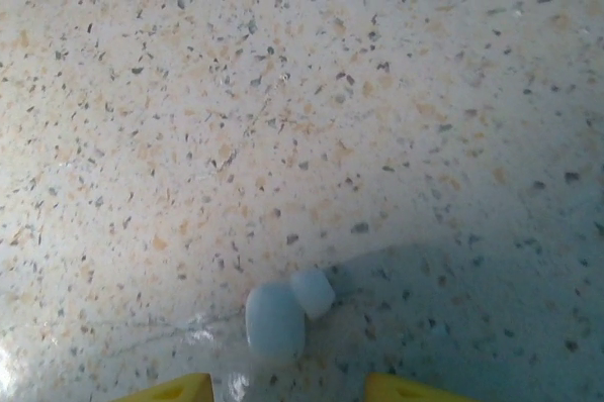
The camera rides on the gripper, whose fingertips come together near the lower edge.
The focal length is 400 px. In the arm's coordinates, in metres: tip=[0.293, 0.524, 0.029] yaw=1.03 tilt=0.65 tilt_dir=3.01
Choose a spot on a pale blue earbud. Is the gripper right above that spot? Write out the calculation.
Pale blue earbud: pixel (278, 317)
Where the gripper would land: (301, 382)
Error right in the picture ≈ -0.001 m
Error up in the picture ≈ 0.018 m
Picture right, in the arm's axes = (cos(yaw), sin(yaw)) = (cos(1.03), sin(1.03)) = (0.515, 0.857)
Picture up, in the arm's axes = (-sin(yaw), cos(yaw)) = (-0.857, 0.515)
Move = error right × picture right + error up × picture up = -0.001 × (0.515, 0.857) + 0.018 × (-0.857, 0.515) = (-0.016, 0.008) m
Goal = tip + move = (0.293, 0.524) + (-0.016, 0.008) = (0.277, 0.532) m
Length of the move = √((-0.016)² + 0.008²) = 0.018 m
Lined up (within 0.02 m)? 0.018 < 0.02, so yes
